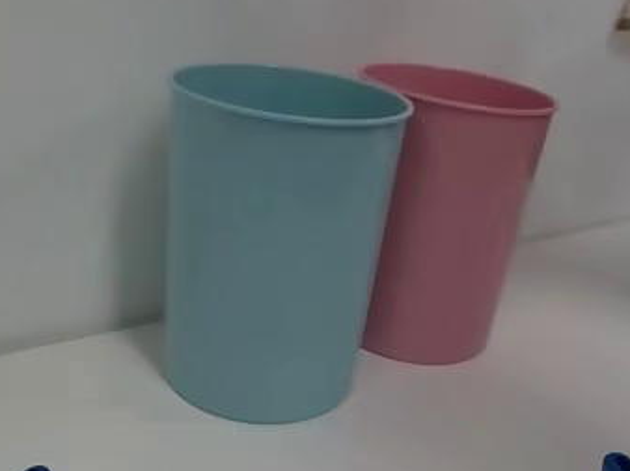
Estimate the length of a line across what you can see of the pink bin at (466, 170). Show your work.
Physical size ≈ 26.1 cm
Opposite edges: (458, 69), (458, 362)
Apparent size = 362 - 69 = 293 px
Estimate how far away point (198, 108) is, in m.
0.430
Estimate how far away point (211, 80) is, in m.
0.537
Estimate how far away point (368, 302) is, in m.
0.551
